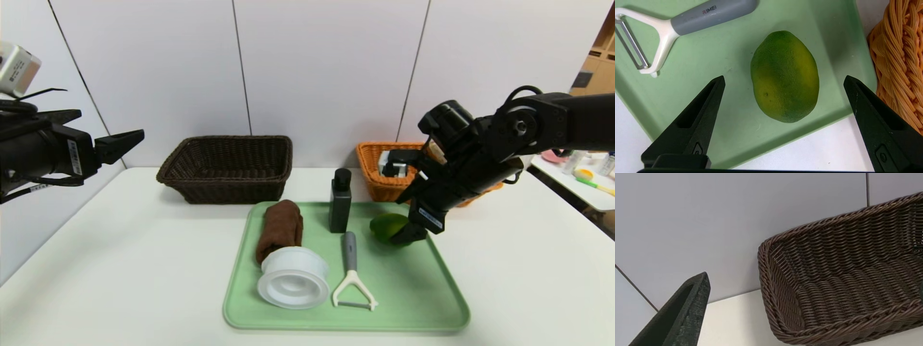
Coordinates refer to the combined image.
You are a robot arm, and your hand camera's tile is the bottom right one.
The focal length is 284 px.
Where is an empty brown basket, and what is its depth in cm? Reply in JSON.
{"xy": [862, 317], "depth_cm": 31.0}
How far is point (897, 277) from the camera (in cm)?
45.0
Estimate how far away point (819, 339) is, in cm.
31.0
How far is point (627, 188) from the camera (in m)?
0.361
